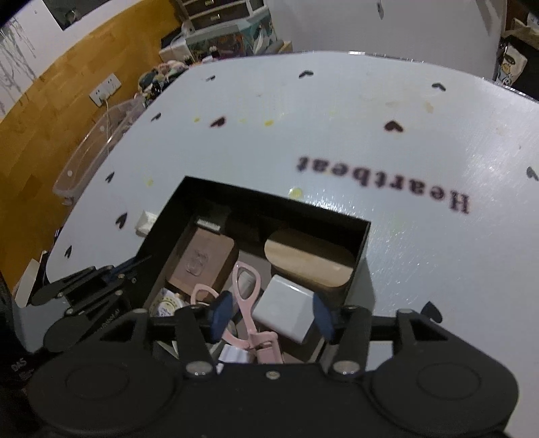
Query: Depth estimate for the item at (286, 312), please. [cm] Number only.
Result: 20.2
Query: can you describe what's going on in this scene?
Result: a dark gripper is held over an open box of small items on a white printed table. the box holds a few cases and blocks along with a tool with finger loops. there's a clear plastic container and some other clutter around the far edge of the table.
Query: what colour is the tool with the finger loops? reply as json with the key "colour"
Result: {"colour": "pink"}
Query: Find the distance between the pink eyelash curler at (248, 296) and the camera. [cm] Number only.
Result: 22.5
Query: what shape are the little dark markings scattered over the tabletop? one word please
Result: hearts
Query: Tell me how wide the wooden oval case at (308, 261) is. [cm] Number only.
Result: 4.6
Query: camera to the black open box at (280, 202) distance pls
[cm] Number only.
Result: 21.5
